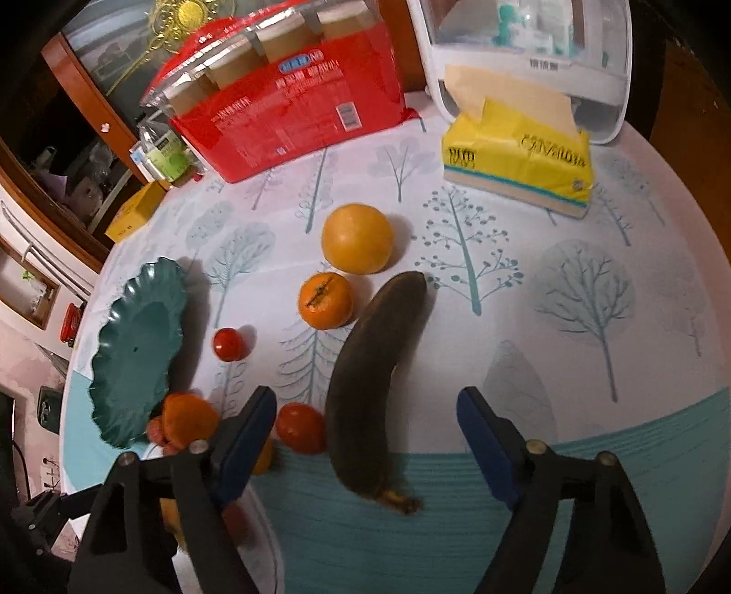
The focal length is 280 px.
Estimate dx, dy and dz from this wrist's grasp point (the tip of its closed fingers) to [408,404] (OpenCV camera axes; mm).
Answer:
(24, 18, 36)

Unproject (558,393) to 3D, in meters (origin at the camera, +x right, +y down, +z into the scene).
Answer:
(0.119, 0.049, 0.139)

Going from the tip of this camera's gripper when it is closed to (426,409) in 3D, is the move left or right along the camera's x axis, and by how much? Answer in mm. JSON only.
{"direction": "right", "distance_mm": 35}

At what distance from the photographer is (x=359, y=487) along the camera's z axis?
0.131 m

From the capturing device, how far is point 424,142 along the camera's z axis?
0.278 meters

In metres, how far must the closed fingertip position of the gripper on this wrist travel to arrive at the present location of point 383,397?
0.027

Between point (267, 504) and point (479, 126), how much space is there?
33.5cm

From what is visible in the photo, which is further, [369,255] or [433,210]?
[433,210]

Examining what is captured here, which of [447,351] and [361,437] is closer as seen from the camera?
[361,437]

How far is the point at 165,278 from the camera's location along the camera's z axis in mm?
274

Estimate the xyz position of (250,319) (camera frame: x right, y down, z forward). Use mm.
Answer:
(-101, 4, 228)

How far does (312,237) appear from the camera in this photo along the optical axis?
0.821 ft

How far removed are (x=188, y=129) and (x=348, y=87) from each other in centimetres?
20.7

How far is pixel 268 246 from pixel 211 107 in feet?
0.649

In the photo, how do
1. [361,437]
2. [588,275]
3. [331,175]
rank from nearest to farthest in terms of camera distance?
[361,437], [588,275], [331,175]

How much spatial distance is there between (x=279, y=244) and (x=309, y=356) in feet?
0.411

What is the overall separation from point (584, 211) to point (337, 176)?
0.254 metres

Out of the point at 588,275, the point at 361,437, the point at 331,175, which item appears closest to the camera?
the point at 361,437

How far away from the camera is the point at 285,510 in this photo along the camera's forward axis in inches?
5.95

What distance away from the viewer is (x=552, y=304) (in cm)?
16.3

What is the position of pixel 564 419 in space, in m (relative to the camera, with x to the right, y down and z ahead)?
(0.121, 0.064, 0.131)

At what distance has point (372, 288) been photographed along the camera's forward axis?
0.208 m

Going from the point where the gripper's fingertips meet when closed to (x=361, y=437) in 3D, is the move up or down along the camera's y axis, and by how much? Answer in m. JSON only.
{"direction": "down", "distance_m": 0.029}

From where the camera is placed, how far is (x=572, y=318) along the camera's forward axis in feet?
0.506

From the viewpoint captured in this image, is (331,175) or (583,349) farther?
(331,175)

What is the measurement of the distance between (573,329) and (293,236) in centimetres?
25.1

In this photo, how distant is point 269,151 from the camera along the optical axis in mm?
311
